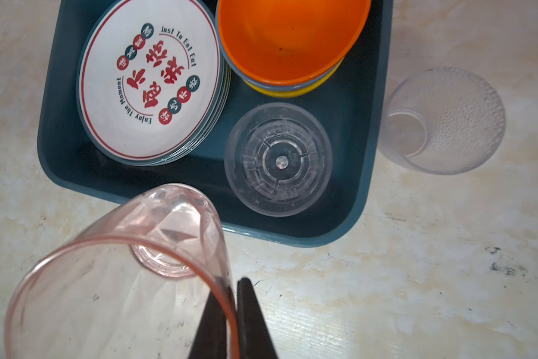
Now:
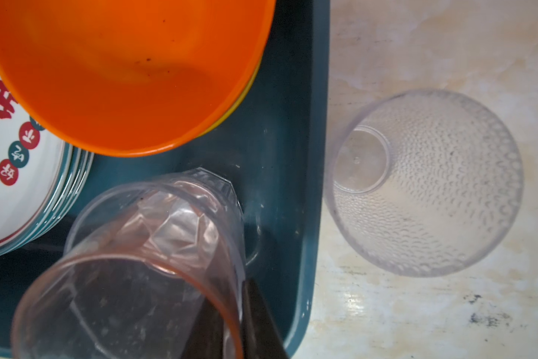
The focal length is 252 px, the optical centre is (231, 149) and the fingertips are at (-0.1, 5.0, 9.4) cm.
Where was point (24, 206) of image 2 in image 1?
[172, 137]
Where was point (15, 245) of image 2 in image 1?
[161, 162]
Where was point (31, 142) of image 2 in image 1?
[183, 98]
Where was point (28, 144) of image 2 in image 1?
[182, 99]
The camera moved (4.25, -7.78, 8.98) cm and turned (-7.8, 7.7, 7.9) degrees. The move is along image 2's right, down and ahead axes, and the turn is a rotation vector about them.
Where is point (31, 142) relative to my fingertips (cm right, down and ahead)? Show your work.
In image 1: (183, 98)
Lens distortion: small
With the camera's turn undone = (183, 98) rotated by (7.8, -7.7, -7.9) degrees = (135, 69)
Disparity in x = 135 - 31 = 104 px
Pixels from centre = 135 - 231 = -96 px
Depth = (focal length * move right - pixels from centre * move ahead) / disparity = (252 * 4.25 - (-96) * 8.98) / 104 = (1071 - (-862.08)) / 104 = 1933.08 / 104 = 18.6 cm
Right of the camera = (x - centre x) * depth / focal length = (31 - 231) * 18.6 / 252 = -14.8 cm
Down from the camera = (y - centre y) * depth / focal length = (142 - 149) * 18.6 / 252 = -0.5 cm
Offset = (right, down, depth) - fingertips = (-14.8, -0.5, 18.6) - (-0.1, 5.0, 9.4) = (-14.7, -5.5, 9.2) cm
Would the fingertips close on that exact spot? no
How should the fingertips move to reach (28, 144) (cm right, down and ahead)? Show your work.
In image 1: (182, 99)
Lens distortion: small
With the camera's turn undone = (182, 99) rotated by (7.8, -7.7, -7.9) degrees = (134, 70)
Disparity in x = 134 - 28 = 106 px
Pixels from centre = 134 - 231 = -97 px
Depth = (focal length * move right - pixels from centre * move ahead) / disparity = (252 * 4.25 - (-97) * 8.98) / 106 = (1071 - (-871.06)) / 106 = 1942.06 / 106 = 18.3 cm
Right of the camera = (x - centre x) * depth / focal length = (28 - 231) * 18.3 / 252 = -14.7 cm
Down from the camera = (y - centre y) * depth / focal length = (144 - 149) * 18.3 / 252 = -0.4 cm
Offset = (right, down, depth) - fingertips = (-14.7, -0.4, 18.3) - (-0.1, 5.0, 9.4) = (-14.6, -5.4, 8.9) cm
Would the fingertips close on that exact spot? no
